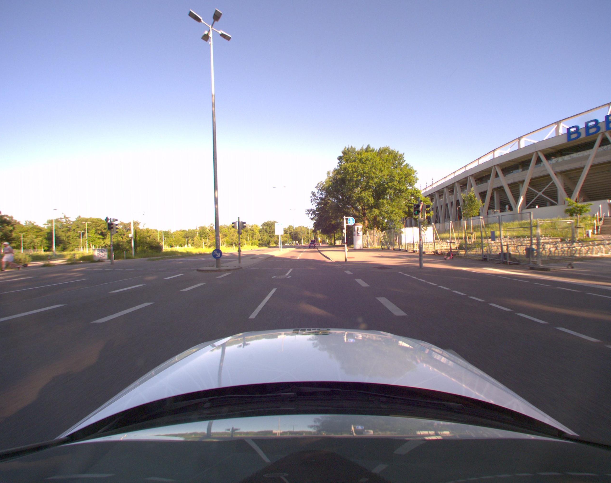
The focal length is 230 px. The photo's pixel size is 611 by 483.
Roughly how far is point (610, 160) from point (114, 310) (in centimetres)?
8675

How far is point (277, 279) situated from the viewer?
9620mm

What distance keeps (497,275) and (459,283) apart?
278 centimetres

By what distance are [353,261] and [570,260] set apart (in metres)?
12.0

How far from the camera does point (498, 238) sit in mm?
13020

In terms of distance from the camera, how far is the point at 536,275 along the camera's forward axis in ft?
28.4

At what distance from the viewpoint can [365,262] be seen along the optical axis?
15.7 metres

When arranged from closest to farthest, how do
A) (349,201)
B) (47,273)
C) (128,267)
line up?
1. (47,273)
2. (128,267)
3. (349,201)

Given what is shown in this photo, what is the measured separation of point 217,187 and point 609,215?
73.7 meters

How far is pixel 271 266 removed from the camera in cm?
1531

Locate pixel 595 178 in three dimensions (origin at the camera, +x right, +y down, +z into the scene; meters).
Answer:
(69.96, -14.97, 54.93)

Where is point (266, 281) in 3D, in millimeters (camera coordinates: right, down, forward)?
(-1550, 1570, 9249)

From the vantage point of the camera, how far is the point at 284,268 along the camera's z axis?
13.9 metres

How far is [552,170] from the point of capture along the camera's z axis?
172 feet

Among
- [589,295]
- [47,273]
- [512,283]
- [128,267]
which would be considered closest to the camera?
[589,295]

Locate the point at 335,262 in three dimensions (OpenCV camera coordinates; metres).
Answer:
(2.35, 1.58, 17.84)

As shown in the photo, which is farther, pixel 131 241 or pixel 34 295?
pixel 131 241

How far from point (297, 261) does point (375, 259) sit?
21.2 feet

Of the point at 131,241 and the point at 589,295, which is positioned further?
the point at 131,241

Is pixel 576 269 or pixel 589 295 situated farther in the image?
pixel 576 269

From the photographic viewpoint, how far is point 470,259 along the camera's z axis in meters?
15.4

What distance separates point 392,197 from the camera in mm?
43821

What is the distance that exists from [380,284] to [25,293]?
11725 mm
